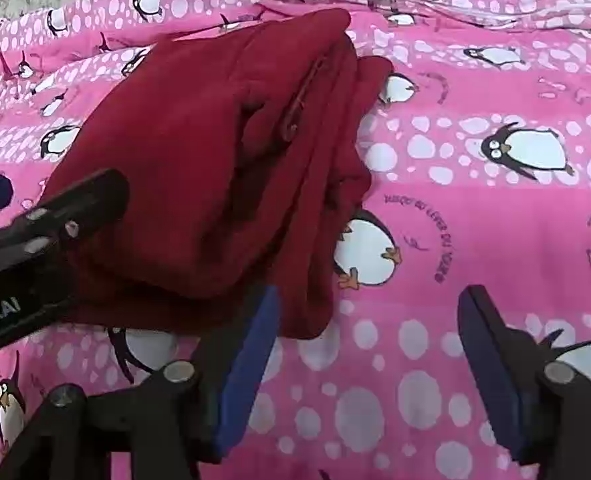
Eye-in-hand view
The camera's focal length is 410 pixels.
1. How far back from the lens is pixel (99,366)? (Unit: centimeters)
17.6
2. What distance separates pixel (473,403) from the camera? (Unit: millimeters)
134
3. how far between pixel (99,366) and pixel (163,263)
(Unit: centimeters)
7.7
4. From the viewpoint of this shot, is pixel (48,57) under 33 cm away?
No.
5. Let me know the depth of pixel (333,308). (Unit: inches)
6.7
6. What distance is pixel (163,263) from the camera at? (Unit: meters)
0.147
